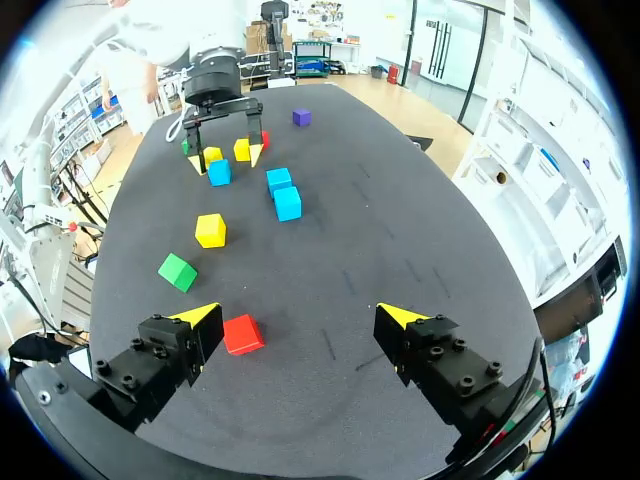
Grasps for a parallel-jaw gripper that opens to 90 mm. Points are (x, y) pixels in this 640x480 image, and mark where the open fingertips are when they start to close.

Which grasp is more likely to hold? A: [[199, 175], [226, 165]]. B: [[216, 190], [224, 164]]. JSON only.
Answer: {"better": "B", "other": "slips"}

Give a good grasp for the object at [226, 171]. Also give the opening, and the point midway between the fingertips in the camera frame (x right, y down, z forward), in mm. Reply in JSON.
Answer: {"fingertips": [[207, 178], [237, 174]], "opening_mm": 54, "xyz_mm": [-138, -92, 319]}

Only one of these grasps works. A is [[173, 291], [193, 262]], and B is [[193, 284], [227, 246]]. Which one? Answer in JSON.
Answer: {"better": "A", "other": "finger_hits_object"}

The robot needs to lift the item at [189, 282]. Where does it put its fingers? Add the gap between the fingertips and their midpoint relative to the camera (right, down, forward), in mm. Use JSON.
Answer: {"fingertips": [[159, 278], [206, 273]], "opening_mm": 70, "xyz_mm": [-150, 52, 218]}

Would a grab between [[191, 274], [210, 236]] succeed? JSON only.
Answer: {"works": false, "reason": "finger_hits_object"}

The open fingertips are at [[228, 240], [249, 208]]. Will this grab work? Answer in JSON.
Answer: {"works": false, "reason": "finger_hits_object"}

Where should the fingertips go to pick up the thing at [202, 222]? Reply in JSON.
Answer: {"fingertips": [[205, 254], [227, 220]]}

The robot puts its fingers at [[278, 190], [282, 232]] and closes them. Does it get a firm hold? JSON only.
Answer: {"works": false, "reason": "blocked"}

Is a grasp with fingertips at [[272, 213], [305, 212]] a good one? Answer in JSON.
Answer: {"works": true}

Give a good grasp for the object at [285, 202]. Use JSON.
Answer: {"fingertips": [[269, 212], [306, 205]]}

